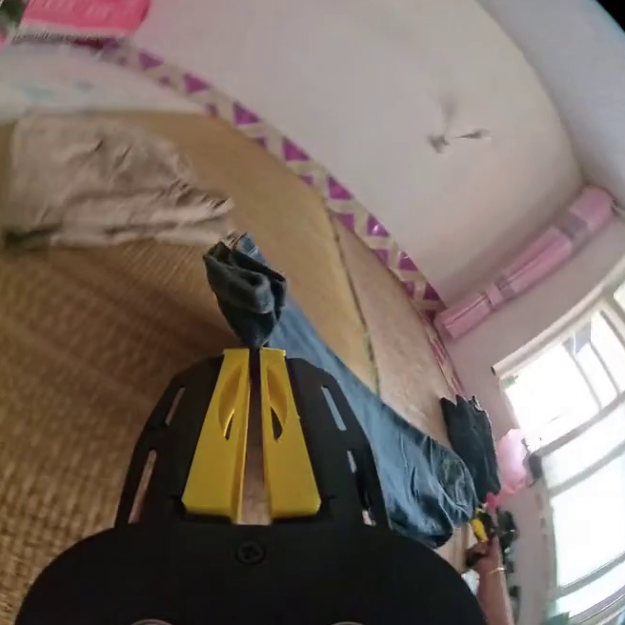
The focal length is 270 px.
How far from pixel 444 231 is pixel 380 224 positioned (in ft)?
2.058

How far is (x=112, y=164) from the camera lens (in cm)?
37.8

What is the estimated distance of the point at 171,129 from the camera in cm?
83.3

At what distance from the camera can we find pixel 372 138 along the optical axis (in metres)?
1.847

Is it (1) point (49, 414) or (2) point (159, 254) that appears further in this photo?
(2) point (159, 254)

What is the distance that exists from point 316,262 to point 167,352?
708 millimetres

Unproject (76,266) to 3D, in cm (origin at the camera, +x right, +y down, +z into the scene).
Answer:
(-29.5, -7.0, 25.4)

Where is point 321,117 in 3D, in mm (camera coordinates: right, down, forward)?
(127, -1434, 1730)

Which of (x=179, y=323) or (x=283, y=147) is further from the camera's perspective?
(x=283, y=147)

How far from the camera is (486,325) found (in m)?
2.375

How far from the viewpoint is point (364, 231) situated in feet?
7.471

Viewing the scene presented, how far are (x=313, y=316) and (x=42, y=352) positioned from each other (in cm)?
54.2

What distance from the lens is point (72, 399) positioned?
173 mm

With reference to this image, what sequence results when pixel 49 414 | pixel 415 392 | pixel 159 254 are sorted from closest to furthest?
1. pixel 49 414
2. pixel 159 254
3. pixel 415 392

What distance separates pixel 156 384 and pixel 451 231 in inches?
104.80

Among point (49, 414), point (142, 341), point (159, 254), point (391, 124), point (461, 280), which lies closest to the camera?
point (49, 414)

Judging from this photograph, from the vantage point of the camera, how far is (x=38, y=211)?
0.717 ft

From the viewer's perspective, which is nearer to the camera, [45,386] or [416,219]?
[45,386]

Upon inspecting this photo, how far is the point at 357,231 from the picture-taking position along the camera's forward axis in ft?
7.466

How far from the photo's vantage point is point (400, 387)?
86.1cm

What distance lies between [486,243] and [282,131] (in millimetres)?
2082

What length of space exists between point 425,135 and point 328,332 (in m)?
2.061

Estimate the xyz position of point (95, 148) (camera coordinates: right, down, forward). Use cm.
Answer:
(-41.3, -35.8, 37.3)
